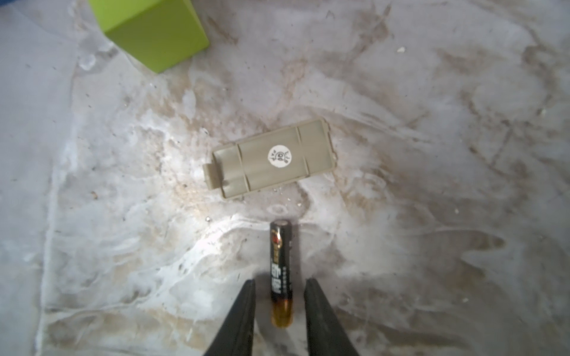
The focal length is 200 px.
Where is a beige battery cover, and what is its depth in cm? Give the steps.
Position in the image: (273, 162)
Edges: (205, 178), (330, 142)
Size in the image = sqrt((330 - 205)^2 + (178 - 142)^2) = 130 px
True size: about 5.9 cm
Depth = focal length * true size / size in the image = 200 * 5.9 / 130 = 9.1 cm
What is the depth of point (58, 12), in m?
0.10
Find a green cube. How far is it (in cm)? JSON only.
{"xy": [155, 30], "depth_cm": 7.6}
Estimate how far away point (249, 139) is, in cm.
9.5
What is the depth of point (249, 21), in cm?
9.6
